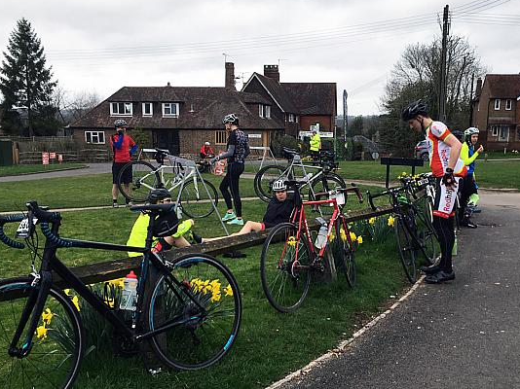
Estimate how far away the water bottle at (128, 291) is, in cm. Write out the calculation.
Opposite edges: (132, 271), (127, 310)
True span: about 27.6 cm
Span in pixels = sqrt((132 - 127)^2 + (310 - 271)^2) = 39 px
Focal length: about 480 px
Depth = focal length * true span / span in pixels = 480 * 27.6 / 39 = 339.7 cm
